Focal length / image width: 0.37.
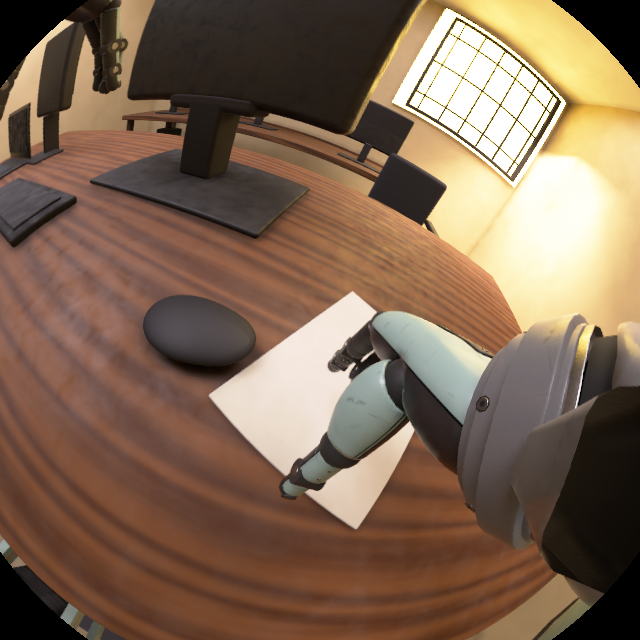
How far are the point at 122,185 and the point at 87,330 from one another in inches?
16.01

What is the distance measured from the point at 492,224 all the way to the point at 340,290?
9.561 feet

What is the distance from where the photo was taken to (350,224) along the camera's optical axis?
1.955 ft

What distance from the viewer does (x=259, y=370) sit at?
0.25 meters

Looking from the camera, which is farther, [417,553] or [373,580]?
[417,553]

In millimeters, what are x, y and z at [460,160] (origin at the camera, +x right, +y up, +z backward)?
(1505, 1709, -1835)

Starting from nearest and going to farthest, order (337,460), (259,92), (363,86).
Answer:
(337,460) < (363,86) < (259,92)

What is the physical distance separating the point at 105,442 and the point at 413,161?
2859 mm

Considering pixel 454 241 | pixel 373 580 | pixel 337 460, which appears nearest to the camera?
pixel 337 460

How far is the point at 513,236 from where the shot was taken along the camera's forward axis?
1774 mm

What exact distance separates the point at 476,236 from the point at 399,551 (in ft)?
10.32

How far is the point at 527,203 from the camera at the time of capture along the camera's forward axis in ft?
5.25

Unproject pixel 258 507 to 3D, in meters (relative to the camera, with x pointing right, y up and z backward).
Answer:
(-0.054, -0.165, -0.160)

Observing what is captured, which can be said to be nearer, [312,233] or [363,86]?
[363,86]

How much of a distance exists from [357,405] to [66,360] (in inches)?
11.81

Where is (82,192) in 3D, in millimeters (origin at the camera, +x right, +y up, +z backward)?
(-581, 312, -310)

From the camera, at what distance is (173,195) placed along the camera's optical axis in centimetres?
38.2

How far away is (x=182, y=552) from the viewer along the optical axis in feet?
0.34

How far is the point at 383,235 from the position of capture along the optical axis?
636 mm

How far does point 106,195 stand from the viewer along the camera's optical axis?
33.3 cm

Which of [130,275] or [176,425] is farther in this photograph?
[130,275]

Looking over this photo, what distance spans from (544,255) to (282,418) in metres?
2.33

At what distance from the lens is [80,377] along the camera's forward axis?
153 mm
